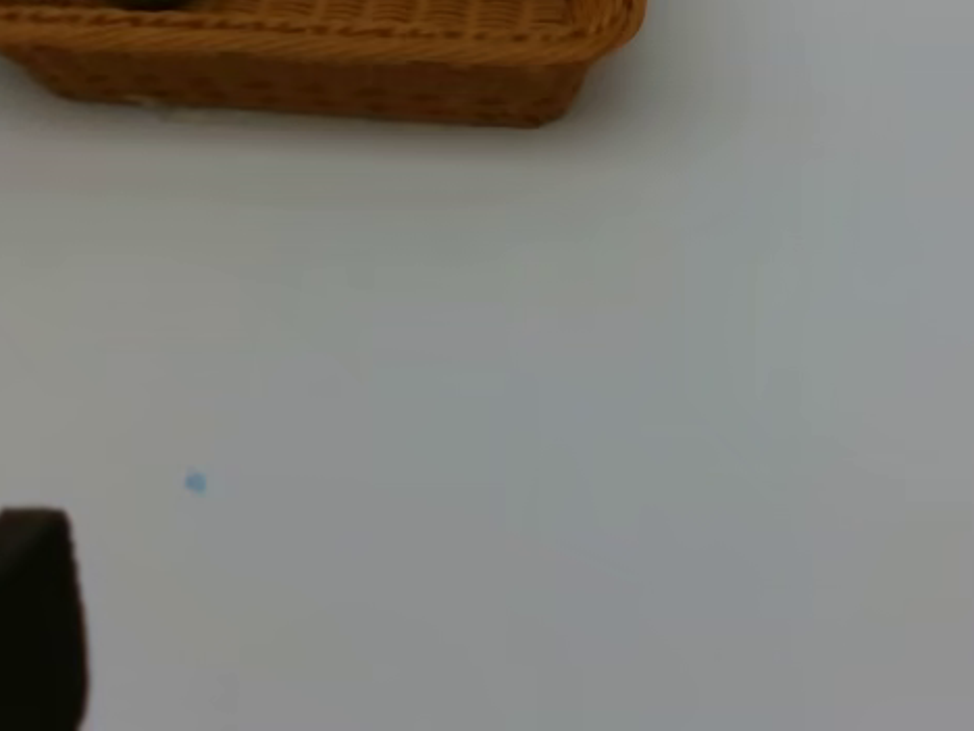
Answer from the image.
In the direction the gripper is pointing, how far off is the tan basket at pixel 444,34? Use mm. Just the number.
383

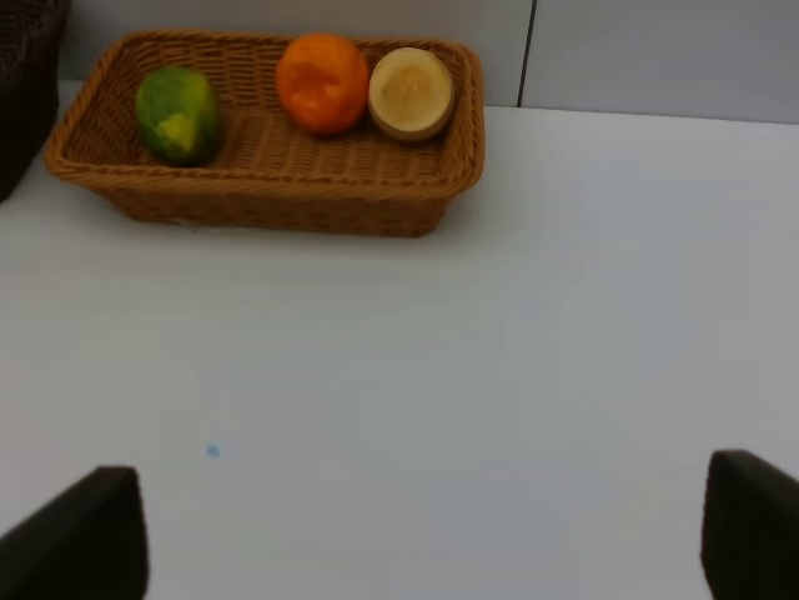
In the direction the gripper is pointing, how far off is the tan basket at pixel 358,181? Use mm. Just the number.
381

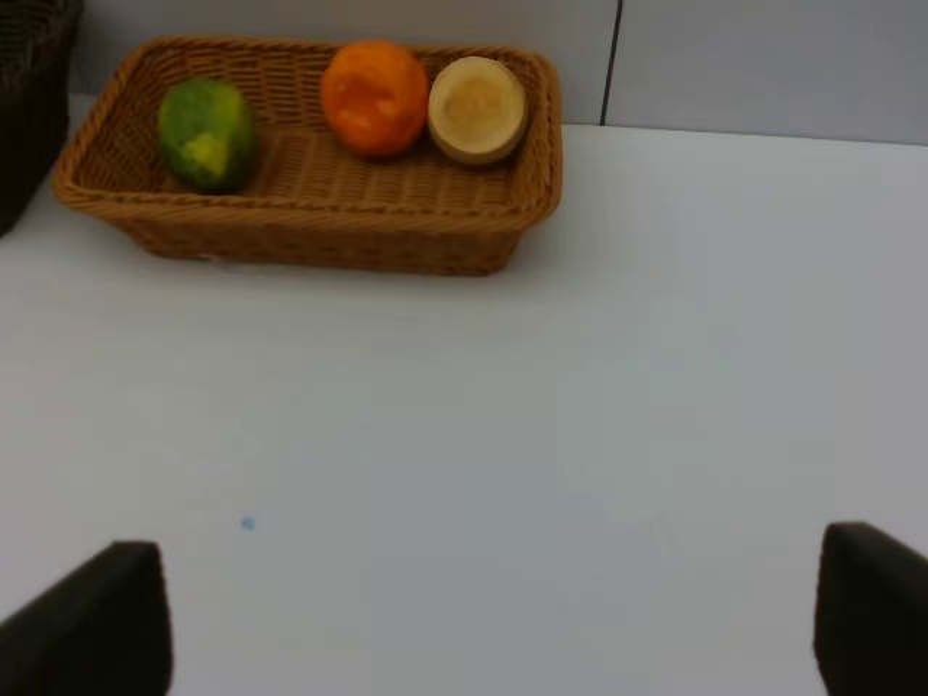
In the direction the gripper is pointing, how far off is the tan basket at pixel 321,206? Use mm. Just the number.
386

